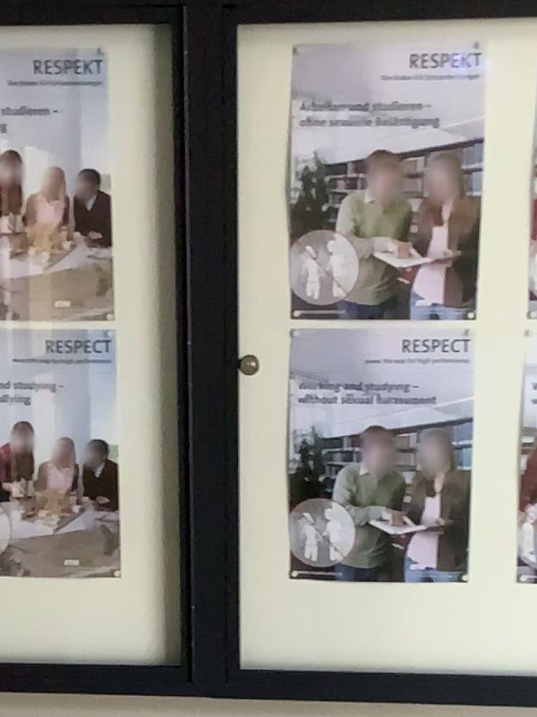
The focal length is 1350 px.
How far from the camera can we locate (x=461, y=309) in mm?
2163

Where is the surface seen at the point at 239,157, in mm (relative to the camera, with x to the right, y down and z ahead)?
(-46, -315, 2172)

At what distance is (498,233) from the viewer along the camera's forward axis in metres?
2.14

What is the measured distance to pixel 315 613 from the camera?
223 centimetres

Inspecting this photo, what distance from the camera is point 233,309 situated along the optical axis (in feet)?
7.19

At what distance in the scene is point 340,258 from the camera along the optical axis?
2.17 metres

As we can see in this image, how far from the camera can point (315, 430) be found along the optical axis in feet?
7.20

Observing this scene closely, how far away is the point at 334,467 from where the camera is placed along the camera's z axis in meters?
2.20

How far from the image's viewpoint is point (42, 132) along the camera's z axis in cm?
219

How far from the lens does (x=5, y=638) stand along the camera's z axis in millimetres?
2286

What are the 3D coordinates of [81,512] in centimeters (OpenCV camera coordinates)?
(-31, 26, 224)
